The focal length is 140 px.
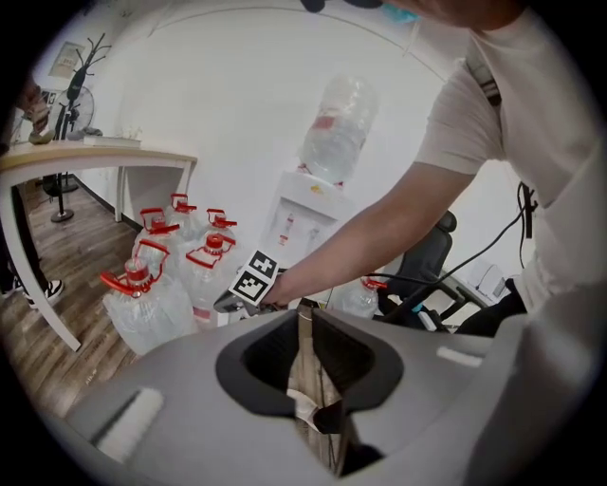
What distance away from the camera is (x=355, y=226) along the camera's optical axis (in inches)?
9.58

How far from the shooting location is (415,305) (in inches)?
20.27

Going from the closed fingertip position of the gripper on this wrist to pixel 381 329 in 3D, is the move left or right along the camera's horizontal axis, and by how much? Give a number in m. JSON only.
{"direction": "right", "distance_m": 0.036}

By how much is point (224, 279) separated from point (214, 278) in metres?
0.040

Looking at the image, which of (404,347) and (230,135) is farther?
(230,135)

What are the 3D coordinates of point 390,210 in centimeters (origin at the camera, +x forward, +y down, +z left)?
(21.5, -5.6, -14.3)

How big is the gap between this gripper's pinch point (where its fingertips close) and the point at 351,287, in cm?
75.2

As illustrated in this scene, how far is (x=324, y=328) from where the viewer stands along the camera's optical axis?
0.091 m

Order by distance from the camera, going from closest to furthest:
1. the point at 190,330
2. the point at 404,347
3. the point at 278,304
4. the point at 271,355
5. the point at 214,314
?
the point at 404,347, the point at 271,355, the point at 278,304, the point at 190,330, the point at 214,314

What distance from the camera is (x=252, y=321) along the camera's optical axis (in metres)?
0.087

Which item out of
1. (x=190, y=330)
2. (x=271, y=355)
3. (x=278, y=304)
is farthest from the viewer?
(x=190, y=330)

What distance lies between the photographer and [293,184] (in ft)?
1.654

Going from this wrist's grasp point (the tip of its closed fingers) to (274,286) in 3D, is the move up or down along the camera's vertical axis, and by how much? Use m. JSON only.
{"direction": "down", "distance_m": 0.036}

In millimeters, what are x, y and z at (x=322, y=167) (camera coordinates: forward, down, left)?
(545, -314, -75)

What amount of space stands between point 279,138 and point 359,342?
35.06 inches

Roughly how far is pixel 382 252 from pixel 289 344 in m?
0.205

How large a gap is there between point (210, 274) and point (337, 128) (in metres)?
0.725

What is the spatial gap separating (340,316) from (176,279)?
21.03 inches

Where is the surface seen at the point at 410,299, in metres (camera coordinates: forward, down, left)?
(0.537, 0.253, -0.477)

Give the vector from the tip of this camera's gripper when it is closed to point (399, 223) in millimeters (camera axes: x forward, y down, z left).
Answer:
(97, -86, -146)

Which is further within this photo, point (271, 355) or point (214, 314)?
point (214, 314)

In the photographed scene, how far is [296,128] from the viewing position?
0.654m

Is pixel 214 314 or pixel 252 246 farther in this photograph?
pixel 252 246

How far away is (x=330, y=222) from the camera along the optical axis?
0.570 meters

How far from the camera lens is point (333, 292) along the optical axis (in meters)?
0.920

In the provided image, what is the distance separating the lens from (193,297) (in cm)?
43.9

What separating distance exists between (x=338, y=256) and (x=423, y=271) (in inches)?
20.84
